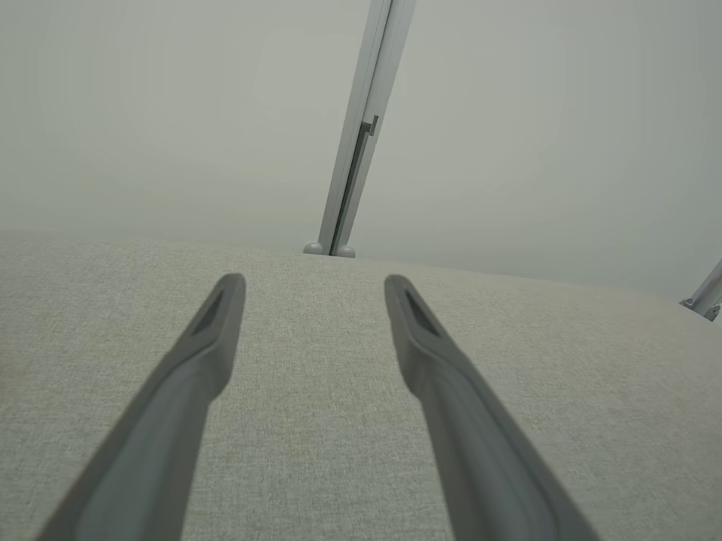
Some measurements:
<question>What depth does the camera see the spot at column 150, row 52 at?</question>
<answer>505 millimeters</answer>
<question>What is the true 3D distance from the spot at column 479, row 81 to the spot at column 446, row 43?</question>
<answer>90 millimeters</answer>
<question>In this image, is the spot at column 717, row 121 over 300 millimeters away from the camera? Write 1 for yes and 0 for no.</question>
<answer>1</answer>
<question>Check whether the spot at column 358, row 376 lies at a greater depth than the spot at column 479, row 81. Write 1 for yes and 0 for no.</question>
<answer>0</answer>
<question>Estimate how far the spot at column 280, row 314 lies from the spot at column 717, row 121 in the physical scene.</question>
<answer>987 millimeters</answer>
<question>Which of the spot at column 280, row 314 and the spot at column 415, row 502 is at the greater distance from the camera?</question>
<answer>The spot at column 280, row 314</answer>
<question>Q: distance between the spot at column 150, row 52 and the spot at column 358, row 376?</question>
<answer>557 millimeters</answer>
